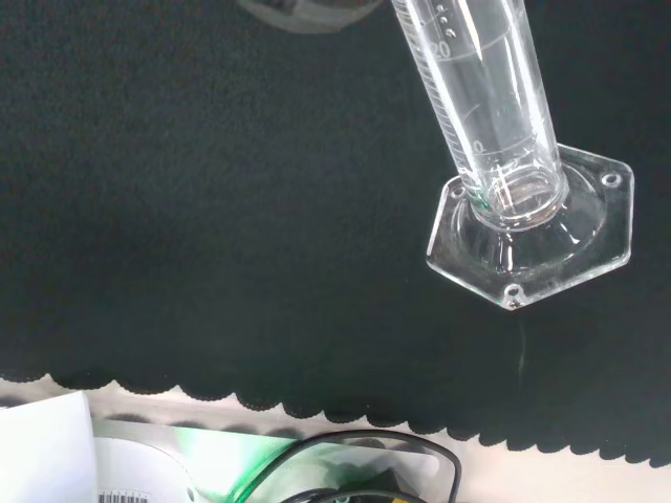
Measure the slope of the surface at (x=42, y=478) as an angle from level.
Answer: 71°
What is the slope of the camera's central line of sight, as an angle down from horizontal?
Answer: 52°
